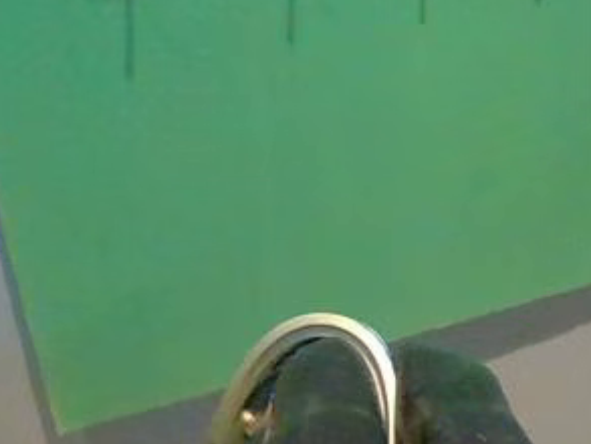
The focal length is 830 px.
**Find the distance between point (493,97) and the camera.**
57.8 cm

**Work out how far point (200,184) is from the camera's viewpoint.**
51.7 cm

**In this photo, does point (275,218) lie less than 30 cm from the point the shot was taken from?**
nope

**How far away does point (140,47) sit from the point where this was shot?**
47.2 cm

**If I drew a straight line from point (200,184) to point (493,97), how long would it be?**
21.3 cm

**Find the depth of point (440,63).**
55.2 cm

